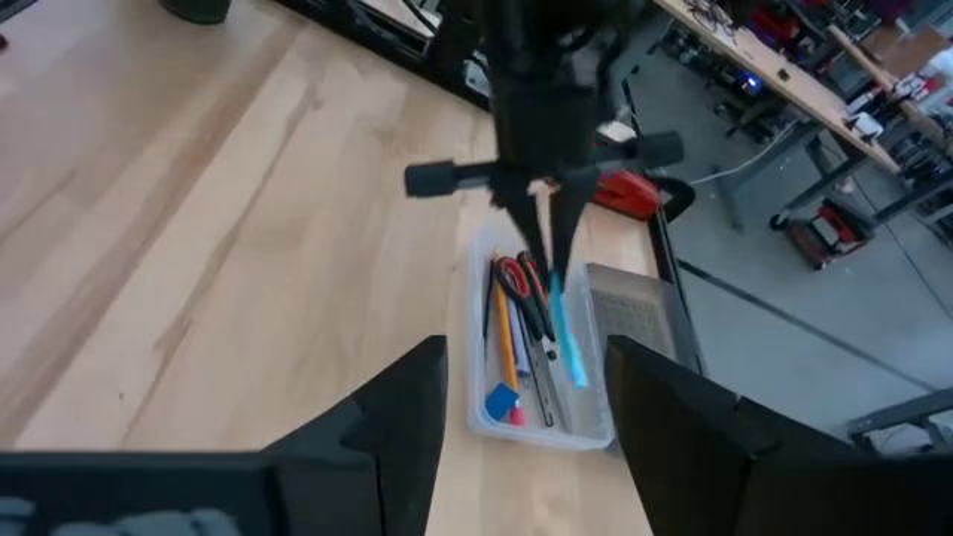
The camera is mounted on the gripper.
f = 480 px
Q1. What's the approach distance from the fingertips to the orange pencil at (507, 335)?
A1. Approximately 30.2 cm.

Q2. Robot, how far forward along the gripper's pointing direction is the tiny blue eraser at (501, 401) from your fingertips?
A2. About 23.8 cm.

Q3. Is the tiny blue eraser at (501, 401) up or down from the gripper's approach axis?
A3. Down.

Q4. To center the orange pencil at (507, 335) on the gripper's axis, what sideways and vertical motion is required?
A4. Right by 1.5 cm / down by 15.8 cm.

